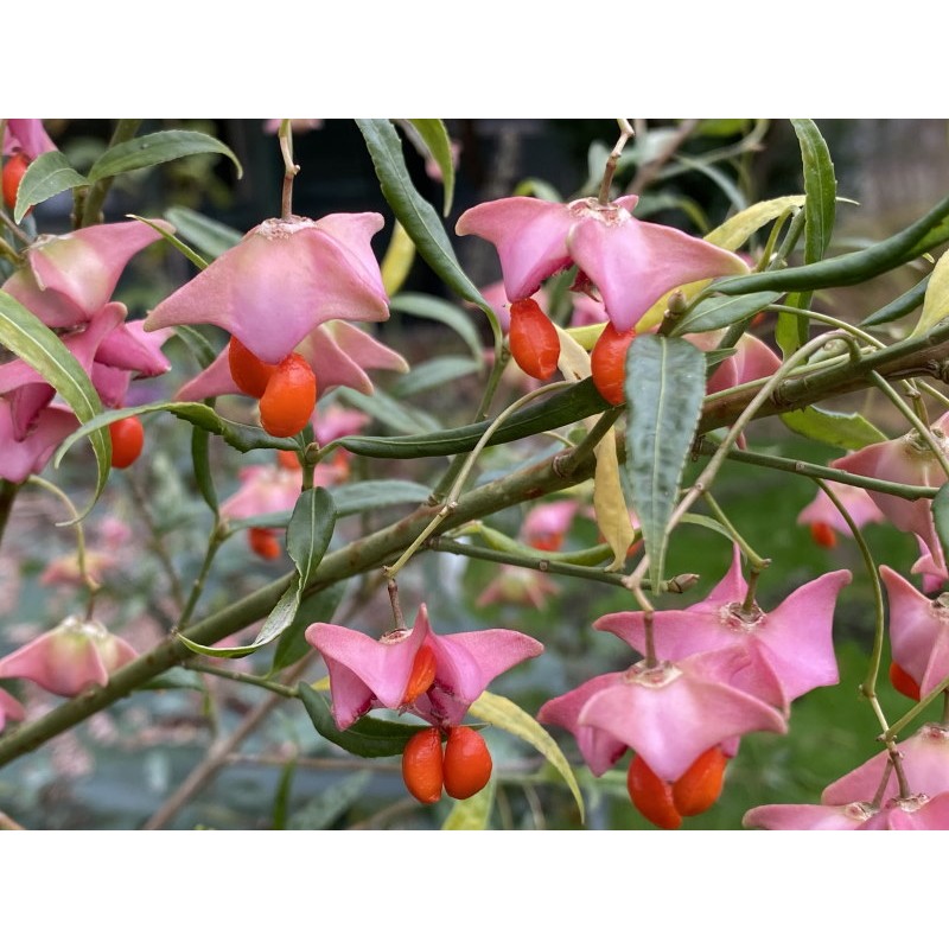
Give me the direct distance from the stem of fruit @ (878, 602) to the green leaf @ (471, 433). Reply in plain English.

The distance is about 41 mm.

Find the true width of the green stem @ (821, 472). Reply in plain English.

Best guess: 1 mm.

